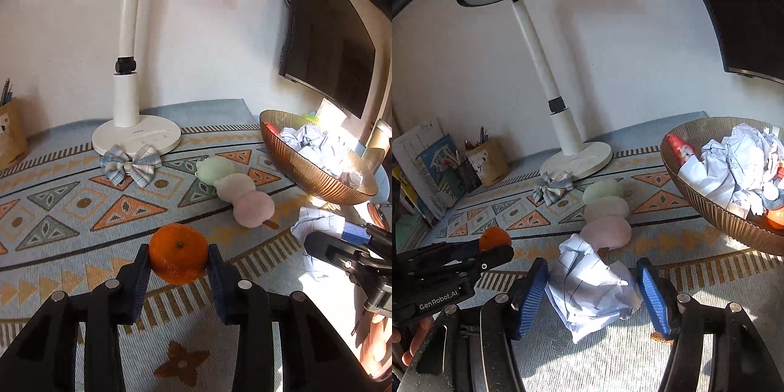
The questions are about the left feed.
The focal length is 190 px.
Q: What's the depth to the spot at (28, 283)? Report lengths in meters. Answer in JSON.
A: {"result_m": 0.10}
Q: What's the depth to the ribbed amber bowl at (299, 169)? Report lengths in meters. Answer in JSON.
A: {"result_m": 0.22}
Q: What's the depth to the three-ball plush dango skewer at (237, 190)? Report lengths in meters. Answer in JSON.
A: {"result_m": 0.21}
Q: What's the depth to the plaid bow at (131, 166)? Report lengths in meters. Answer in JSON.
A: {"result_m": 0.22}
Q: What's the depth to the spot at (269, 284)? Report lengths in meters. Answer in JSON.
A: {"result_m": 0.15}
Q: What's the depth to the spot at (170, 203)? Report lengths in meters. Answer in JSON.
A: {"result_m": 0.21}
